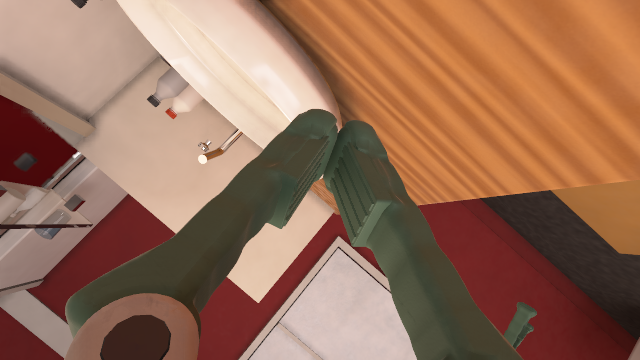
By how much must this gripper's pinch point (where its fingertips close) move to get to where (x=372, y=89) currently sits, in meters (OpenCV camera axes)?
(0.074, -0.121, 0.374)

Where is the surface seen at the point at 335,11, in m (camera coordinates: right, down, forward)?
(0.019, -0.210, 0.424)

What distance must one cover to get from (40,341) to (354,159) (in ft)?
8.397

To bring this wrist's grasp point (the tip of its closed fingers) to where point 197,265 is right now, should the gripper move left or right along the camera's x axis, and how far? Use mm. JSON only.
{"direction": "left", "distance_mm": 29}

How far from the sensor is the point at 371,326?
2.213 meters

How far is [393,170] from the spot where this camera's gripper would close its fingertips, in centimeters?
3.0

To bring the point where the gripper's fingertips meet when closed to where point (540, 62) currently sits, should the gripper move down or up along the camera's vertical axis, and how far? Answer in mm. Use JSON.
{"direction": "up", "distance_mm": 87}

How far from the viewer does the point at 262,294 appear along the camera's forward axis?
1.421m

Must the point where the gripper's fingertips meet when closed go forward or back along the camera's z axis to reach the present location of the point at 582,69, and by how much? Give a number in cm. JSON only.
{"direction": "forward", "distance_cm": 13.7}

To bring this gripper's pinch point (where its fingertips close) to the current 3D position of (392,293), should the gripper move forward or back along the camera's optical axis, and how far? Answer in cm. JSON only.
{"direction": "back", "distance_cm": 3.9}

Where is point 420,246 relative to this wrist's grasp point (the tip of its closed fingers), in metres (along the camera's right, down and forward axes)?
(0.023, 0.032, -0.043)

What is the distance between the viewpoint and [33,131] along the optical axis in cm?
113.2

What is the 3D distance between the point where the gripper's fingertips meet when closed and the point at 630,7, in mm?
235

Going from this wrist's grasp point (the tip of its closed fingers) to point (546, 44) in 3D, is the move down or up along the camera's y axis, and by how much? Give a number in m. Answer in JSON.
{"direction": "up", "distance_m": 0.096}

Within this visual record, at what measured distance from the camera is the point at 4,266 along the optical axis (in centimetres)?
149.5

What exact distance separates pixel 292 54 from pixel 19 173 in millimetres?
1269

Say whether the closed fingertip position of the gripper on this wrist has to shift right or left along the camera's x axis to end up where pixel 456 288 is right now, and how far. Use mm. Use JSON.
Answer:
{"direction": "right", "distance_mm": 29}

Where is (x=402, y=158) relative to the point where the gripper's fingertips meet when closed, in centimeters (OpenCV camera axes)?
(14.7, -2.6, 49.0)

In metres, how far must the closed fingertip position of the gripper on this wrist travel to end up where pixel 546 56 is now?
0.253

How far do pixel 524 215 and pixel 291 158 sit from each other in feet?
8.411
